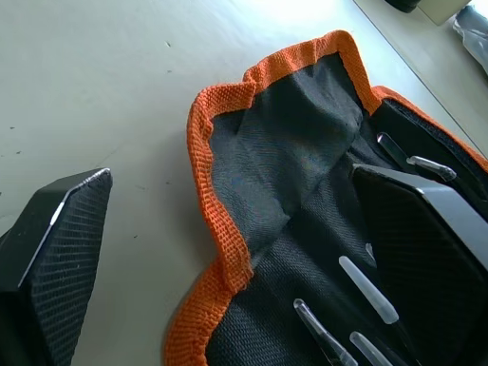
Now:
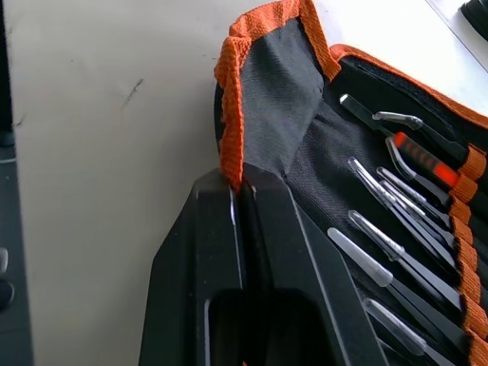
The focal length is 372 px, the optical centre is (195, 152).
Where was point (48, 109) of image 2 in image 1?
out of view
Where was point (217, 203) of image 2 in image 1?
on the gripper
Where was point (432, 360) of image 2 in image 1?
out of view
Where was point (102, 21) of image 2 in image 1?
out of view
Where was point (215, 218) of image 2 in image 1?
on the gripper
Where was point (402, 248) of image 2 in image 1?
out of view
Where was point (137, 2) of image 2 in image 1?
out of view
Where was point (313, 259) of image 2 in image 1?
on the gripper
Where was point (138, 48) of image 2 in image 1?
out of view
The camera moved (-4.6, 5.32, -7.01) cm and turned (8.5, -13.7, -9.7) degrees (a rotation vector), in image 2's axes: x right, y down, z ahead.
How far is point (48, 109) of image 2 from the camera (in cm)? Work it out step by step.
In image 1: out of view, so can't triangulate
Estimated depth ~ 12.0 cm
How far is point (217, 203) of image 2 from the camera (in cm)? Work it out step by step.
In image 1: it moves with the camera, so can't triangulate
Estimated depth ~ 7.2 cm
